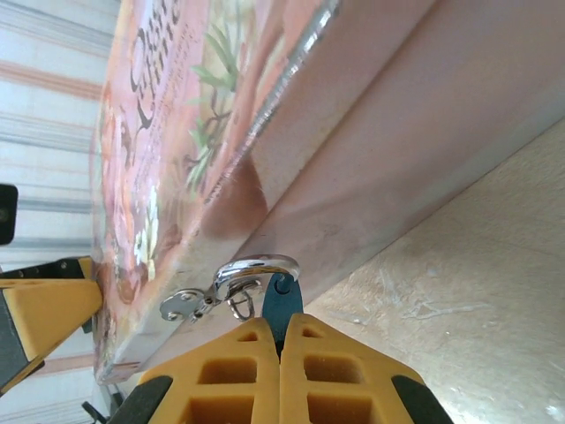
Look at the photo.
the padlock at (281, 305) to the tin at (372, 115) depth separation (cm): 3
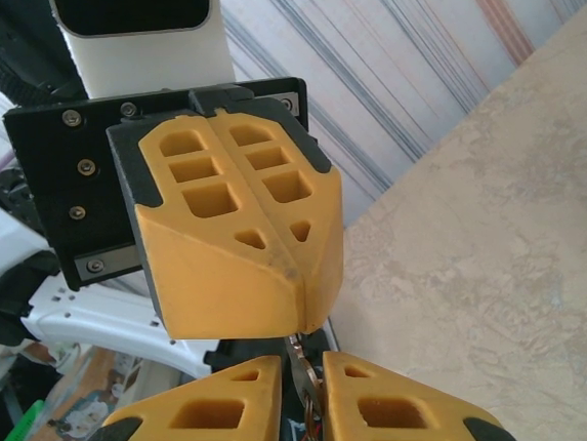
the side wall at (405, 76) to point (416, 433) depth separation (cm): 58
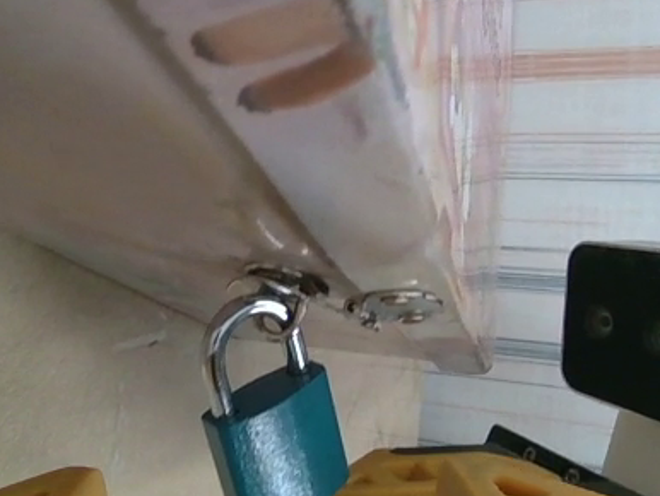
point (616, 300) to the padlock at (276, 445) depth separation (cm): 6
